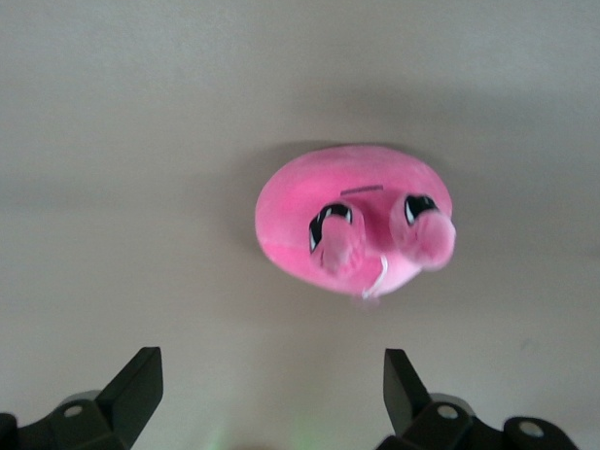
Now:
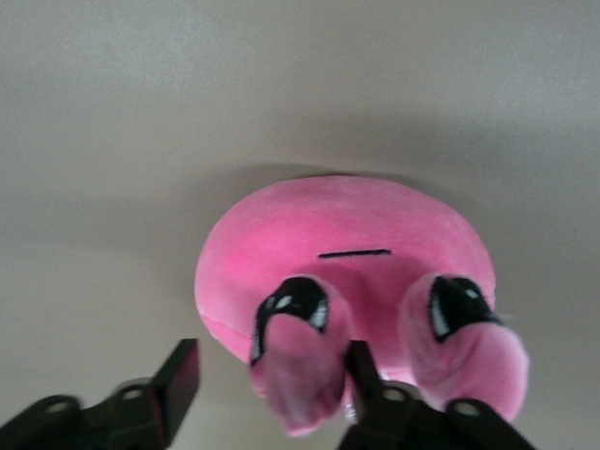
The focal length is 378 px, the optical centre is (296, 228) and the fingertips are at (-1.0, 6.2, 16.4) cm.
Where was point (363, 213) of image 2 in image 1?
[364, 166]
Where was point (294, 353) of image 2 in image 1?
[339, 233]
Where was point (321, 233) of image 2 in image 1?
[341, 180]
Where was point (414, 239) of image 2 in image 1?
[396, 179]
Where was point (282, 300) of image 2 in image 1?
[327, 211]
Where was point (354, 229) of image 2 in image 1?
[360, 176]
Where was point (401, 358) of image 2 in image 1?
[392, 245]
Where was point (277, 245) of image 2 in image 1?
[315, 189]
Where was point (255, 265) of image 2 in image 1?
[301, 203]
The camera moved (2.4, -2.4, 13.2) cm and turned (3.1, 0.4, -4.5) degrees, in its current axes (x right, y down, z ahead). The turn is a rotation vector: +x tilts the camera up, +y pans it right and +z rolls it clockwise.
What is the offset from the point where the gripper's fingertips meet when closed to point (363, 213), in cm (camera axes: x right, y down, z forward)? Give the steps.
Same point in image 1: (364, 166)
Lens distortion: small
Without the rotation = (364, 166) rotated by (-3.1, -0.4, 4.5) degrees = (365, 192)
Parallax in y = 192 - 213 = -21 px
Pixels from centre = 192 - 228 = -36 px
Depth = (focal length * move down - pixels from centre * move ahead) / parallax = (378 * (-2.4) - (-36) * 13.2) / (-21) = (-907.2 - (-475.2)) / (-21) = -432 / (-21) = 20.6 cm
Right of the camera = (x - centre x) * depth / focal length = (363 - 296) * 20.6 / 378 = 3.7 cm
Down from the camera = (y - centre y) * depth / focal length = (213 - 228) * 20.6 / 378 = -0.8 cm
From the fingertips = (right, down, depth) - fingertips = (3.7, -0.8, 20.6) - (-1.0, 6.2, 16.4) = (4.7, -7.0, 4.2) cm
Would the fingertips close on that exact spot? no
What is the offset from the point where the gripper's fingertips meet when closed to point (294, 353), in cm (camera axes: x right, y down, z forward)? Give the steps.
Same point in image 1: (339, 233)
Lens distortion: small
Without the rotation = (339, 233) rotated by (-3.1, -0.4, 4.5) degrees = (335, 257)
Parallax in y = 257 - 353 = -96 px
Pixels from centre = 257 - 228 = 29 px
Depth = (focal length * move down - pixels from centre * move ahead) / parallax = (378 * (-2.4) - 29 * 13.2) / (-96) = (-907.2 - 382.8) / (-96) = -1290 / (-96) = 13.4 cm
Right of the camera = (x - centre x) * depth / focal length = (294 - 296) * 13.4 / 378 = -0.1 cm
Down from the camera = (y - centre y) * depth / focal length = (353 - 228) * 13.4 / 378 = 4.4 cm
From the fingertips = (right, down, depth) - fingertips = (-0.1, 4.4, 13.4) - (-1.0, 6.2, 16.4) = (0.9, -1.8, -3.0) cm
Would the fingertips close on that exact spot? no
